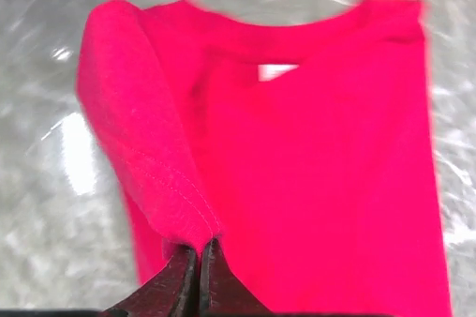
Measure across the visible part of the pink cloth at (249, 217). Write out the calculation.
Physical span ≈ 24.4 cm
Edges: (133, 230), (436, 198)
Apparent span = sqrt((436 - 133)^2 + (230 - 198)^2) = 305 px
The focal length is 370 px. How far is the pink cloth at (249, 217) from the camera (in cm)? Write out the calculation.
Depth = focal length * physical span / apparent span = 370 * 24.4 / 305 = 29.6 cm
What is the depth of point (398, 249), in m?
0.29
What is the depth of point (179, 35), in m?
0.28
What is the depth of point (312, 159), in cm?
28.6
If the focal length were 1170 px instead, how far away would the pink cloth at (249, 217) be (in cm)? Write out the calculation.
Depth = focal length * physical span / apparent span = 1170 * 24.4 / 305 = 93.6 cm
